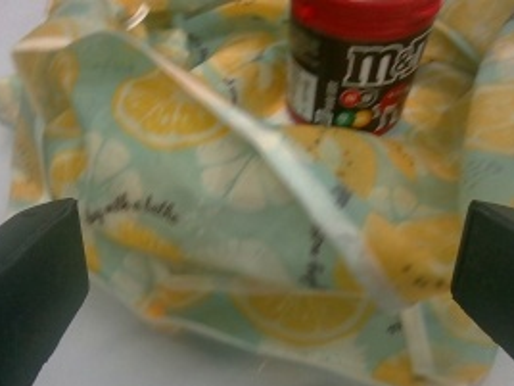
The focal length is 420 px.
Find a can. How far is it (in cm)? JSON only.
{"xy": [359, 39], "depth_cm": 16.8}
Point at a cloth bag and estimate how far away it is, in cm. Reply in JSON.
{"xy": [273, 227], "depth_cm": 13.2}
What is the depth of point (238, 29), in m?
0.258
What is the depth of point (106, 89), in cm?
15.8
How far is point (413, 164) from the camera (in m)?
0.190
